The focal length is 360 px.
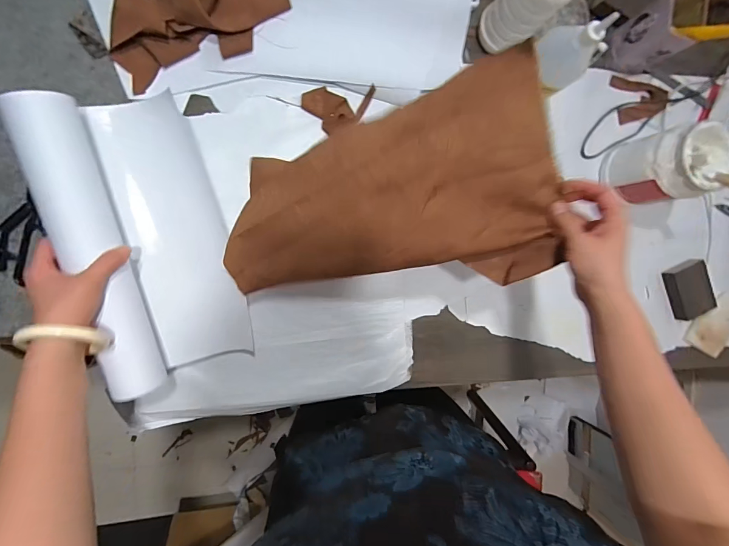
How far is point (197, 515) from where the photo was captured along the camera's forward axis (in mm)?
1167

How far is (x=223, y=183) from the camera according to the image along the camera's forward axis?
573 millimetres

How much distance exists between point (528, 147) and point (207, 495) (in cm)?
155.2

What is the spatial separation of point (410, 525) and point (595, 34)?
0.590m

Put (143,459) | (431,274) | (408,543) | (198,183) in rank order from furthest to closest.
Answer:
1. (143,459)
2. (431,274)
3. (198,183)
4. (408,543)

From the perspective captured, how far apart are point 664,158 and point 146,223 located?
802 mm

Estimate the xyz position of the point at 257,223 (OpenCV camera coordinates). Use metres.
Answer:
(-0.143, -0.066, 0.477)

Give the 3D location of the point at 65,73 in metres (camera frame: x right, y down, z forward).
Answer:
(-0.429, -0.287, 0.515)

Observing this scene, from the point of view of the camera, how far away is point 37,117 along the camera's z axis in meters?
0.391

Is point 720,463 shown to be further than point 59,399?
No

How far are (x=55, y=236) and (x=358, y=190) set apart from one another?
360mm

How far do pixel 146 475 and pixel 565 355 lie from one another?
1.454 meters

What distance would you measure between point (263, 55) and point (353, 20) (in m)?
0.151

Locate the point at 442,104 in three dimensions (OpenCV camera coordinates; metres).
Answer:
(0.090, -0.195, 0.414)

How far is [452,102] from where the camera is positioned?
1.350ft

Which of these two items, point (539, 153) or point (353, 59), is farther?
point (353, 59)

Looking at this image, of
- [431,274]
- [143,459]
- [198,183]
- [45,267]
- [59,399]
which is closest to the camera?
[59,399]

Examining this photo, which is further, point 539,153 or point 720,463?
point 539,153

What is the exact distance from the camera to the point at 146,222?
49.7 cm

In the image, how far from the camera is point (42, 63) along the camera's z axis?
20.00 inches

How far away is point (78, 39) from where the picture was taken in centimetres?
50.9

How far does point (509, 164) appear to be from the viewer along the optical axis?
1.403 feet

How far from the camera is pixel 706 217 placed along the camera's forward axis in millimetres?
762
